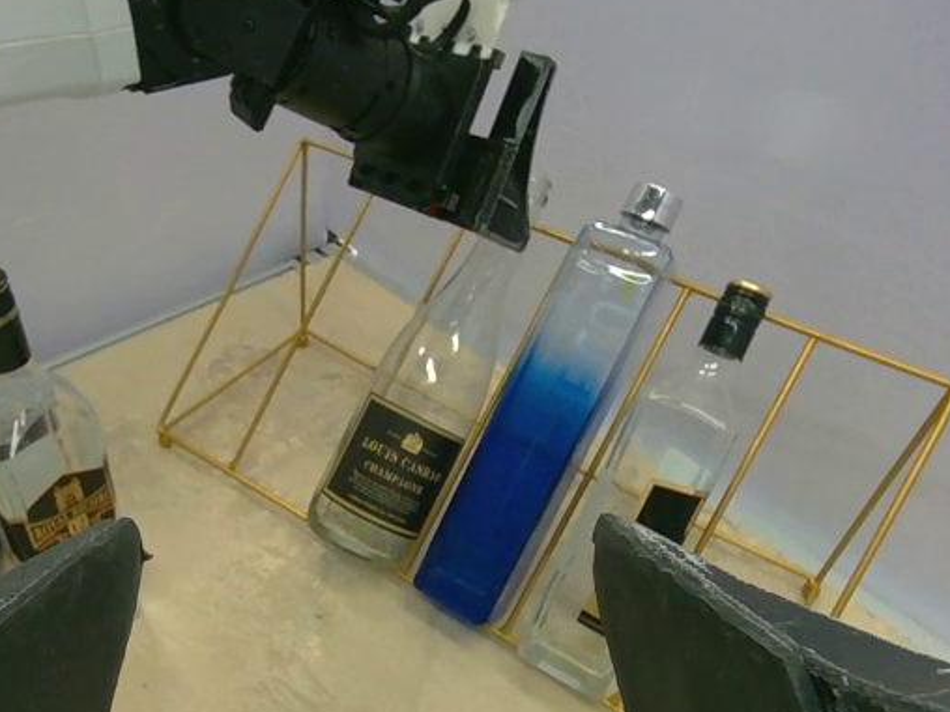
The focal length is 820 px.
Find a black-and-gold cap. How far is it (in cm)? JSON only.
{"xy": [743, 303], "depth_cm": 50.8}
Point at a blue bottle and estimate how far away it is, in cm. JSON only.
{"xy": [561, 385], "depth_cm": 53.2}
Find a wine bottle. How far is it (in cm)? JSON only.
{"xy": [27, 425], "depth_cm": 42.8}
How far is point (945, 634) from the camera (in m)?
0.603
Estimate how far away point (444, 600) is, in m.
0.568
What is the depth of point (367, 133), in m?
0.404
